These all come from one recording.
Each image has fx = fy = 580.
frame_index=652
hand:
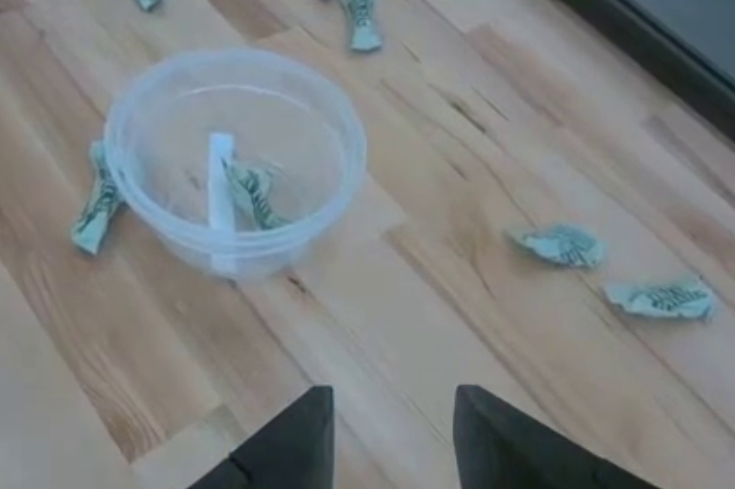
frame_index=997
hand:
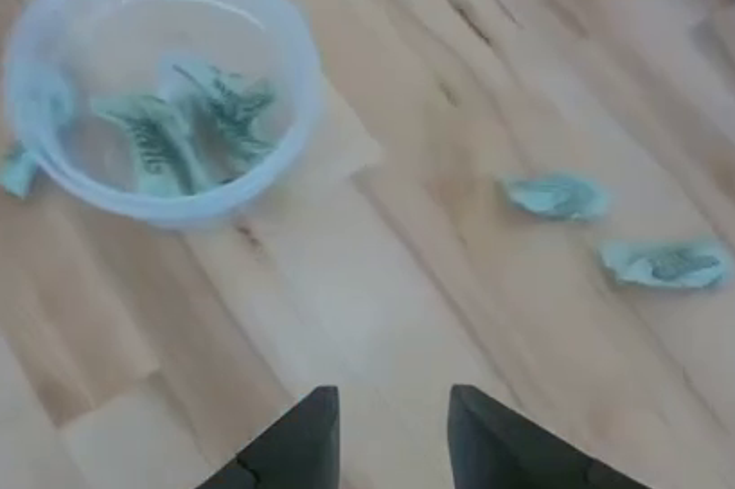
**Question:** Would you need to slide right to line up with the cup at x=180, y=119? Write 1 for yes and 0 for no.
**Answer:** 0

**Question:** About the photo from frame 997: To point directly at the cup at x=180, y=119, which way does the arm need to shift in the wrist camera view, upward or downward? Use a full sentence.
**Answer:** In the wrist camera image, pointing straight at the cup at x=180, y=119 requires the gripper to move up.

